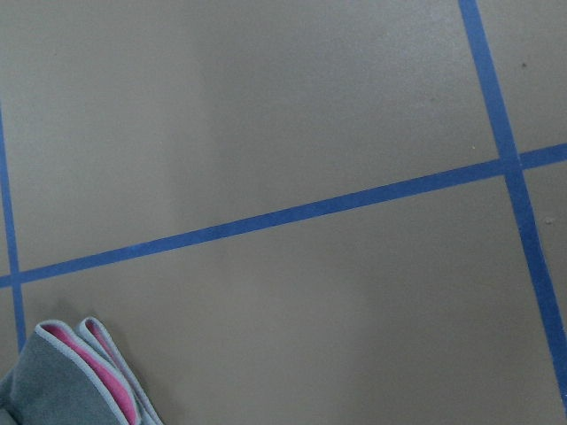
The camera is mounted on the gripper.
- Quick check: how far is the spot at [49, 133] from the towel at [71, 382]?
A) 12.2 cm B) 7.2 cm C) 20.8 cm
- C)
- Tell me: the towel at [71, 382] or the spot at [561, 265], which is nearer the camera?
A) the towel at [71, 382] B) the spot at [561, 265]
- B)
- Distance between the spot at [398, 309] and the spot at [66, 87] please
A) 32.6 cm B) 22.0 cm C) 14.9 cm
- A)
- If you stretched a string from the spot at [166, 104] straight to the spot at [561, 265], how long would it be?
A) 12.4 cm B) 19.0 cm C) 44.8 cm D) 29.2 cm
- D)
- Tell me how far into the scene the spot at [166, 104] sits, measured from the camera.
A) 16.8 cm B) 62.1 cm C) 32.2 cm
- C)
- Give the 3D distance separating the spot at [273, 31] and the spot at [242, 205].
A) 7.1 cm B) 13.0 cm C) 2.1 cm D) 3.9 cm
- B)
